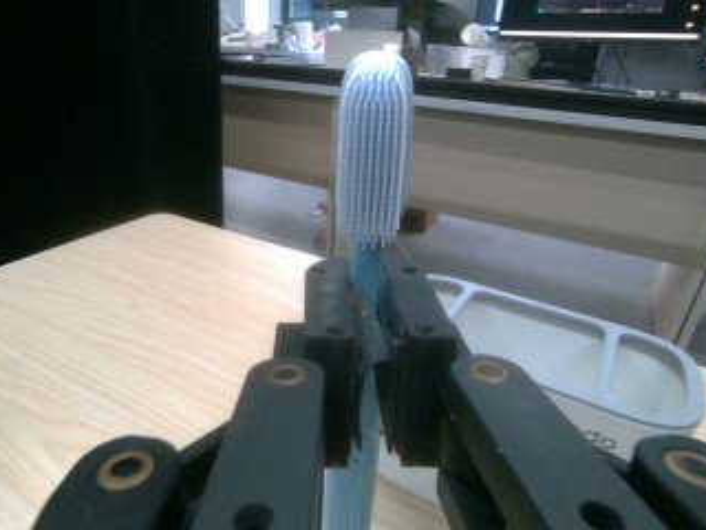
farthest of the white compartmented holder seen at (x=565, y=345) and the light blue toothbrush seen at (x=376, y=144): The white compartmented holder.
farthest of the spot at pixel (x=257, y=268) and the spot at pixel (x=499, y=133): The spot at pixel (x=499, y=133).
farthest of the spot at pixel (x=521, y=199) and the spot at pixel (x=272, y=36): The spot at pixel (x=272, y=36).
sensor-to-spot at pixel (x=184, y=93) distance: 1.4 m.
the spot at pixel (x=73, y=140) distance from viewpoint: 1.3 m.
Euclidean distance the light blue toothbrush seen at (x=376, y=144) to the white compartmented holder seen at (x=565, y=345): 0.2 m.
range the spot at pixel (x=184, y=93) to the spot at pixel (x=521, y=199): 1.1 m.
the spot at pixel (x=272, y=36) / the spot at pixel (x=73, y=140) distance: 1.0 m.
